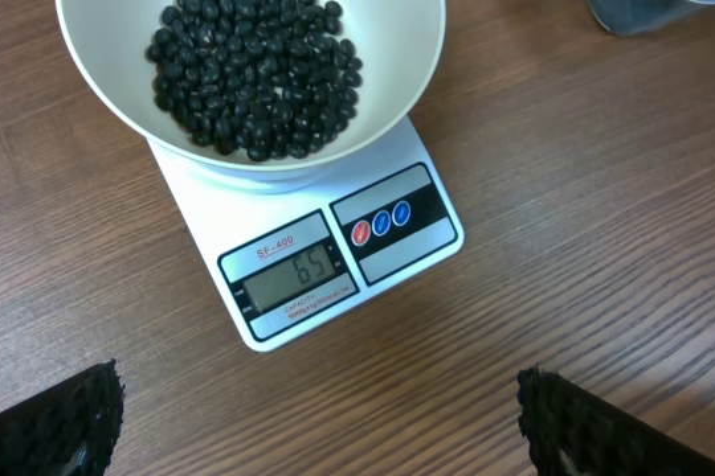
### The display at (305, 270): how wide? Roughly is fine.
About 2 cm.

